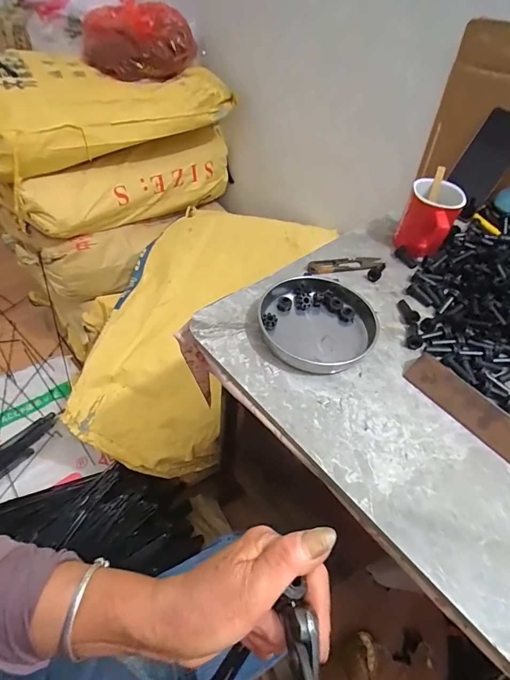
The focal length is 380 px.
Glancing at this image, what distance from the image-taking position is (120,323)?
100.4 cm

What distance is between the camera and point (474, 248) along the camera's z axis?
0.58 metres

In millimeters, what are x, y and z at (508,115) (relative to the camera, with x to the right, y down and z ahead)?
(416, -370, 620)

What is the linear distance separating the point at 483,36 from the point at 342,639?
1.25 m

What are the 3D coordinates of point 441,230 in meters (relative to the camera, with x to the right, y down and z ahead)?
(0.262, -0.154, 0.528)

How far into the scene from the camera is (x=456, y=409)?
0.41 m

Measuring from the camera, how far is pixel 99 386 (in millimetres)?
932

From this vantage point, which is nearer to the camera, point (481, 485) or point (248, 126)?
point (481, 485)

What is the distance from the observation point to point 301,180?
4.358 ft

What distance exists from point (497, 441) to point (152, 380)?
2.425 ft

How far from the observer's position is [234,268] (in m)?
1.07

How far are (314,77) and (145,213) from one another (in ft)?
1.98

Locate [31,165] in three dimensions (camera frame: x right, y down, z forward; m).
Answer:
(-0.517, -0.403, 0.871)

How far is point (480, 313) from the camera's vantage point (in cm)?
49.3

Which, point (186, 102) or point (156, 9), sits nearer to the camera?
point (186, 102)

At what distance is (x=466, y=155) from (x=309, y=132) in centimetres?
62.3

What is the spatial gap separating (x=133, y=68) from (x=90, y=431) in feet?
3.10

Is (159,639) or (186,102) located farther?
(186,102)

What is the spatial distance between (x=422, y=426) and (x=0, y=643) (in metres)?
0.39

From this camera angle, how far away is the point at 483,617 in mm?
294

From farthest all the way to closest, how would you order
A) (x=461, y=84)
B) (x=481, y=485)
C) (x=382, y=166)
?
1. (x=382, y=166)
2. (x=461, y=84)
3. (x=481, y=485)

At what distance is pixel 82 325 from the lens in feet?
3.78

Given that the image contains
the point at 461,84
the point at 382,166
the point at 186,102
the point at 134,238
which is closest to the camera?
the point at 461,84
